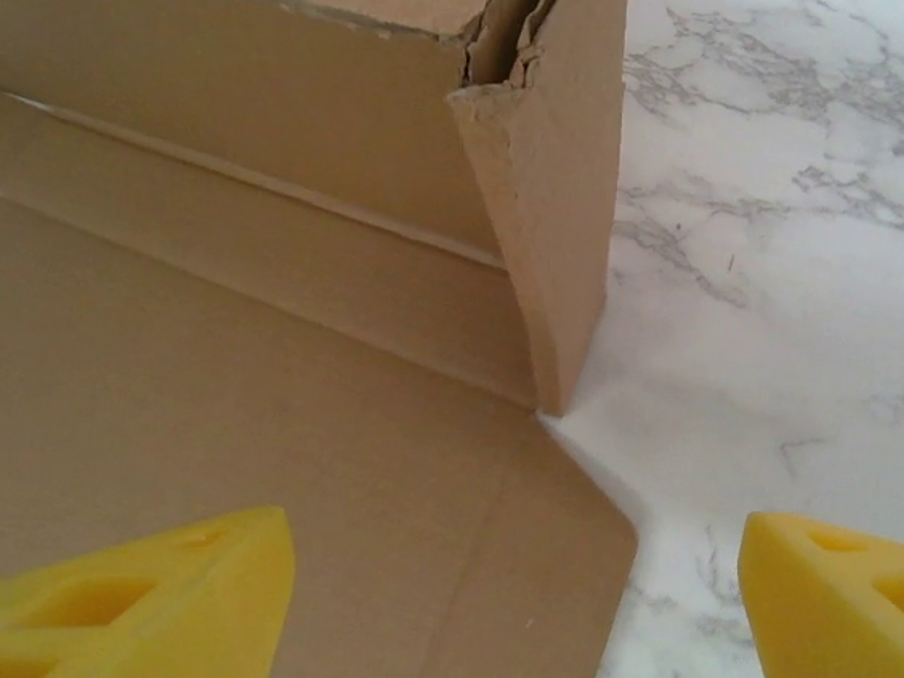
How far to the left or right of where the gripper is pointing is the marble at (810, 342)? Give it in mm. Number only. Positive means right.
+102
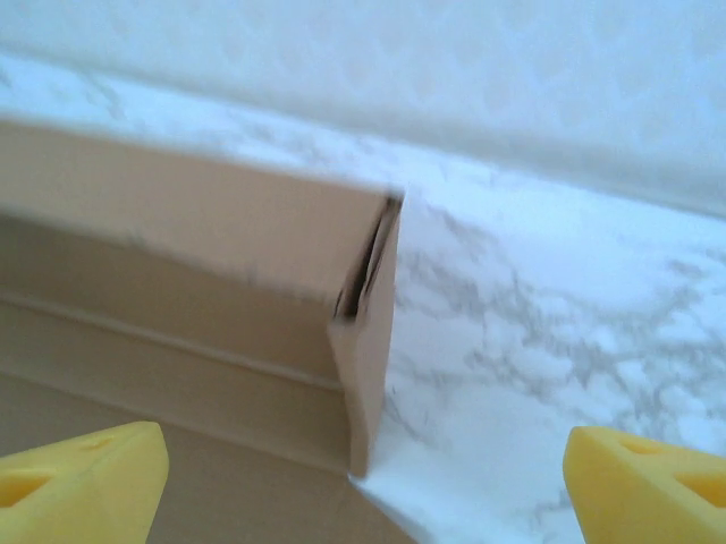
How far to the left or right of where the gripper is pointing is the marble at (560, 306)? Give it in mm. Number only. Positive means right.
+134
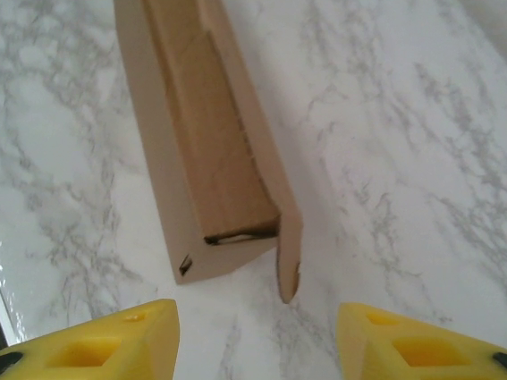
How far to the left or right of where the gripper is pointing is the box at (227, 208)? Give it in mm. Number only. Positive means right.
-15
